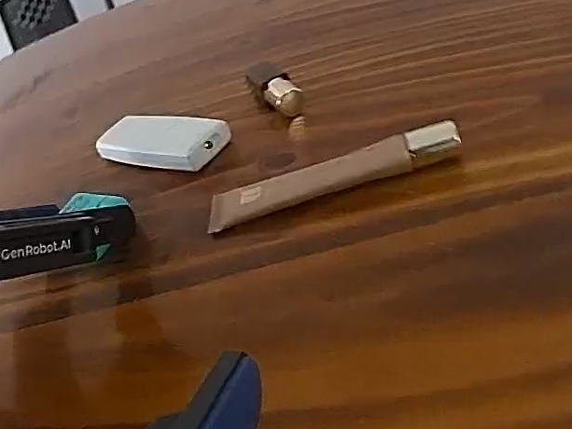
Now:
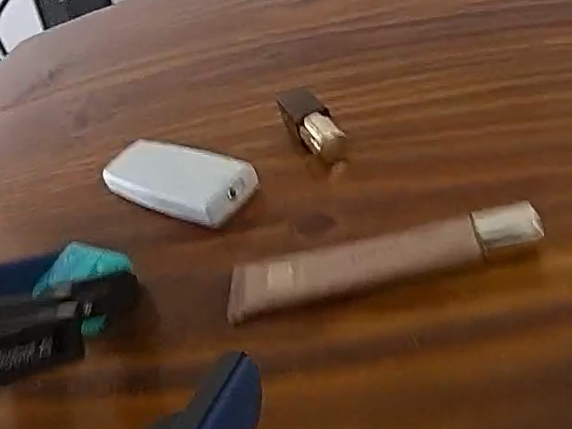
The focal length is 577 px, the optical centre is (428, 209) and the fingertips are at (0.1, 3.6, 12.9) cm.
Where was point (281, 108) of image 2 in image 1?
[248, 80]
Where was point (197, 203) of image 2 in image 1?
[179, 153]
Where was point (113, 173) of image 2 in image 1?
[105, 142]
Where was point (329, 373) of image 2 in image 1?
[293, 260]
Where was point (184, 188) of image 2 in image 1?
[167, 144]
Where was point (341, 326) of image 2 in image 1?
[301, 227]
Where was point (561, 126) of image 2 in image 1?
[484, 72]
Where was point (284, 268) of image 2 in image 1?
[253, 191]
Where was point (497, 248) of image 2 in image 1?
[424, 156]
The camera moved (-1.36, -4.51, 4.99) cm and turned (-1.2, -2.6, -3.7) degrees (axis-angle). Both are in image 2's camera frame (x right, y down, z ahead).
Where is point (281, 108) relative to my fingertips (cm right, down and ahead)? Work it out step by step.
Same point in image 1: (248, 80)
Lens distortion: too large to triangulate
Estimated depth ≈ 31.7 cm
Right of the camera ≈ -8.3 cm
Down from the camera ≈ -5.8 cm
Offset = (right, down, depth) - fingertips = (-8.3, -5.8, 31.7) - (0.1, 3.6, 12.9) = (-8.4, -9.4, 18.8) cm
Between the fingers? no
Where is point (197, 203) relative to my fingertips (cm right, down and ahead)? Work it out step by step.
Same point in image 1: (179, 153)
Lens distortion: too large to triangulate
Estimated depth ≈ 26.2 cm
Right of the camera ≈ -11.1 cm
Down from the camera ≈ -0.3 cm
Offset = (right, down, depth) - fingertips = (-11.1, -0.3, 26.2) - (0.1, 3.6, 12.9) = (-11.2, -3.9, 13.3) cm
Between the fingers? no
